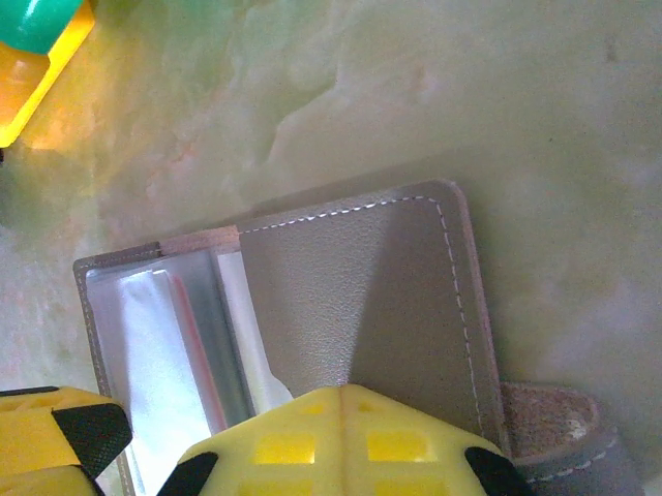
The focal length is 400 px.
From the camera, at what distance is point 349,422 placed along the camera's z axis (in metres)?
0.073

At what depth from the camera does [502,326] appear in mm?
76

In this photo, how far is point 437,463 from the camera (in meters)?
0.060

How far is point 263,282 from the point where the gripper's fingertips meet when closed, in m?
0.035

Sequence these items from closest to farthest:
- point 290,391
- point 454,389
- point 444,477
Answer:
point 444,477 → point 454,389 → point 290,391

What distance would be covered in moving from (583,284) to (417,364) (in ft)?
0.111

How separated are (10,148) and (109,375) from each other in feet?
0.451

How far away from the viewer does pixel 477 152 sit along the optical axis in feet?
0.240

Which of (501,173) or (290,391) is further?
(290,391)

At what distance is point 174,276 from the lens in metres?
0.109

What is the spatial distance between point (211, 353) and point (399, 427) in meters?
0.061

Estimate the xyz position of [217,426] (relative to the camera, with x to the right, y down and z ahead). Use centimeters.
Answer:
(-3.3, 5.1, 11.5)

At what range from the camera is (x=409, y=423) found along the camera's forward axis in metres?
0.072

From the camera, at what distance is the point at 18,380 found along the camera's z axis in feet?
0.855

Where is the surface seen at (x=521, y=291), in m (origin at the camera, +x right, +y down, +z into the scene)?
(0.034, 0.008, 0.073)

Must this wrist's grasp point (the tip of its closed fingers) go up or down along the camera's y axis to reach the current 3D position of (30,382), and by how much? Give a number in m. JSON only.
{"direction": "down", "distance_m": 0.047}

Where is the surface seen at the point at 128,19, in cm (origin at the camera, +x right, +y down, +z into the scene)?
(-6.5, -7.3, 12.7)

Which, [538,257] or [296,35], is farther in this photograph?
[296,35]

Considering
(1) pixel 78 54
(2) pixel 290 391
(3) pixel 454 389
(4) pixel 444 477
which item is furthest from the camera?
(1) pixel 78 54

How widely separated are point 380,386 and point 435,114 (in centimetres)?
5.8

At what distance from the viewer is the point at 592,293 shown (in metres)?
0.066

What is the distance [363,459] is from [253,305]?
5.4cm

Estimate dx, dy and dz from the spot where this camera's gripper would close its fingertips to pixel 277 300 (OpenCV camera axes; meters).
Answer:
(-0.016, -0.024, 0.008)

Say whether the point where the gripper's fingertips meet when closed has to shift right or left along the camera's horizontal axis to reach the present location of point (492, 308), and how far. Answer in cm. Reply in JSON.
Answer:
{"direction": "right", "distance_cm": 2.8}

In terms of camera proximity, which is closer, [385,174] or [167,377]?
[385,174]

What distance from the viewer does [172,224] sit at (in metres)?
0.132

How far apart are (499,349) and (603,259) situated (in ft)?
0.081
